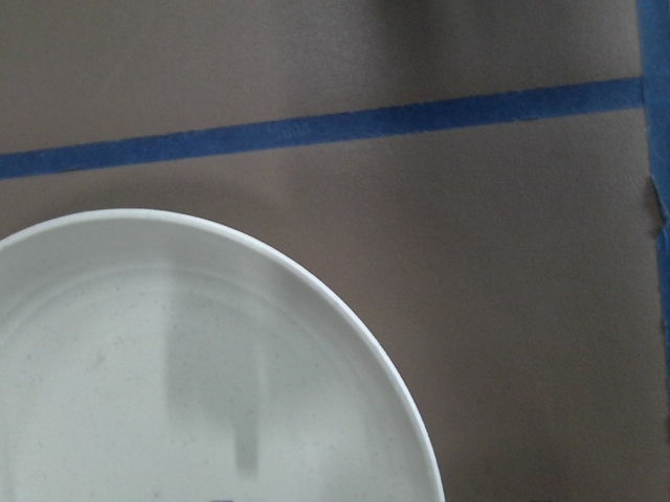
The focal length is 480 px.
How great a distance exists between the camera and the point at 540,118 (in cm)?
16.2

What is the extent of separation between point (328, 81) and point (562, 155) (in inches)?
3.31

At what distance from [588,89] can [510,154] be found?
0.033 metres

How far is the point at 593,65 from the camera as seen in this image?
160 mm

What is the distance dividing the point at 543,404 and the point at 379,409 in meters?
0.056

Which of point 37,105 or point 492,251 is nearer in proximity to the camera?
point 492,251

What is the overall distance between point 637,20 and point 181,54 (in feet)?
0.518

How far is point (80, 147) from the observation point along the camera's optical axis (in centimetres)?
18.6

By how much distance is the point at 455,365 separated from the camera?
6.56 inches

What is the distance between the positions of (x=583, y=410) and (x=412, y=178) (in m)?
0.096

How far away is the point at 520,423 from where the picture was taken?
6.44 inches

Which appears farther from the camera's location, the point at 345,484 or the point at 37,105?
the point at 37,105

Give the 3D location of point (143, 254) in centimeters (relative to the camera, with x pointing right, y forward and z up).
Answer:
(-6.8, 17.0, -0.2)

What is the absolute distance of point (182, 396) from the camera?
176 mm

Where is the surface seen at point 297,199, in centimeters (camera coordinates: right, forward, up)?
(-1.4, 17.4, 1.8)

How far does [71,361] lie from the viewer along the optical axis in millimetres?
181

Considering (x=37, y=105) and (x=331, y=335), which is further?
(x=37, y=105)

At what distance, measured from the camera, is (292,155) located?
0.174 meters

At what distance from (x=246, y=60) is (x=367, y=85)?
0.150 ft

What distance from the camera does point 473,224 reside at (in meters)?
0.165

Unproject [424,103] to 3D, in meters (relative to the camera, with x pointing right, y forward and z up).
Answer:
(0.031, 0.168, 0.051)
